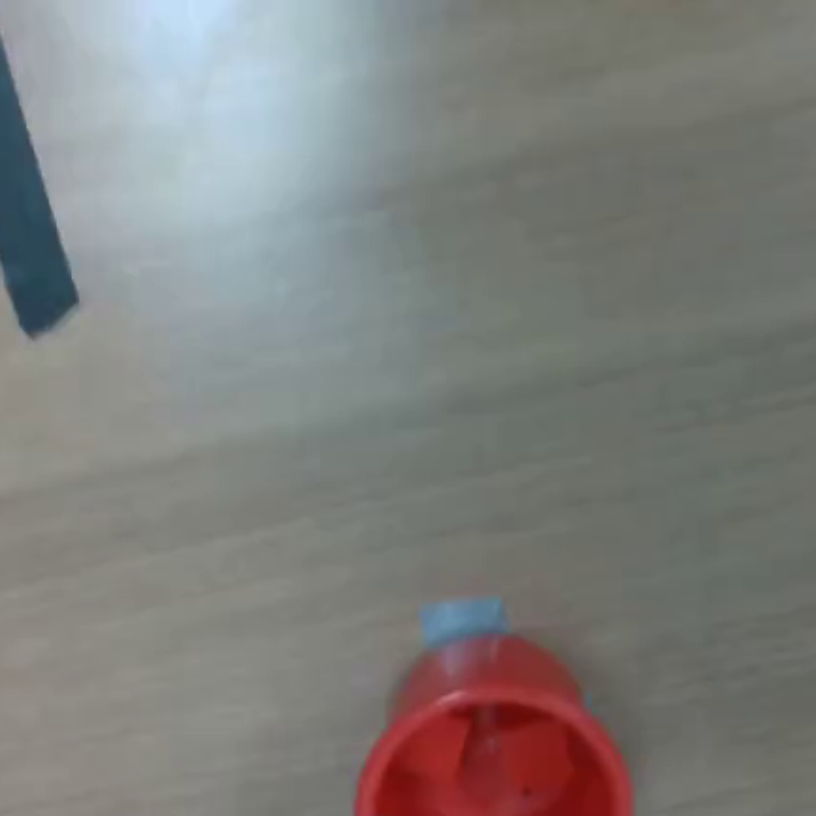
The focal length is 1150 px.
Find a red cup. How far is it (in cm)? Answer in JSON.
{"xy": [494, 762], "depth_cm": 46.5}
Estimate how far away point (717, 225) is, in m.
0.430
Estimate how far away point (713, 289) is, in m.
0.434
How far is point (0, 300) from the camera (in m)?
0.425
